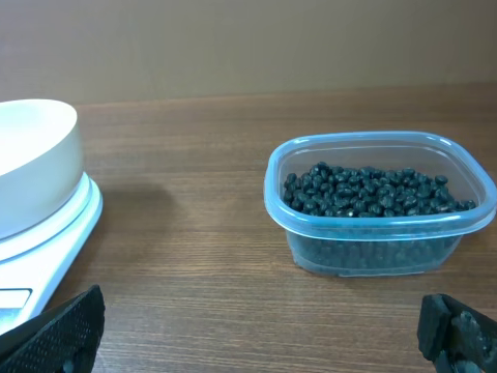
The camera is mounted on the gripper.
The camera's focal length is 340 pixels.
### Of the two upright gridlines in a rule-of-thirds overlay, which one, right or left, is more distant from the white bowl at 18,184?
Right

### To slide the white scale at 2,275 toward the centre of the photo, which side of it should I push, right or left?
Left

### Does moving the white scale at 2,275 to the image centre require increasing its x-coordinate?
Yes

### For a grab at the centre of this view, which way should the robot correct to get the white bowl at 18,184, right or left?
Left

